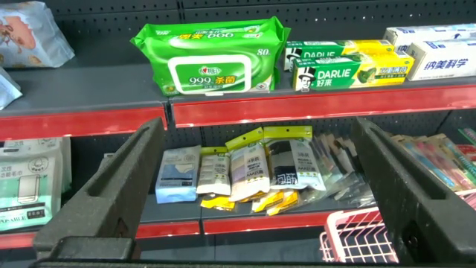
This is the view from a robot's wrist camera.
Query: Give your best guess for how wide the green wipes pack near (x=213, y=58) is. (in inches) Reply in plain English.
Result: Approximately 4.0 inches.
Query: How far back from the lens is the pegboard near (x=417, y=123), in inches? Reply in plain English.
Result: Somewhere near 34.6 inches.
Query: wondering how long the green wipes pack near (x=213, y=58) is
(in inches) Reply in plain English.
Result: Maybe 7.0 inches.
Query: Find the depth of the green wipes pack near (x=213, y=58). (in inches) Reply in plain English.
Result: 13.0 inches or so.
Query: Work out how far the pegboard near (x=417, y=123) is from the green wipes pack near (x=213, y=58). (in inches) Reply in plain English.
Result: About 34.3 inches.
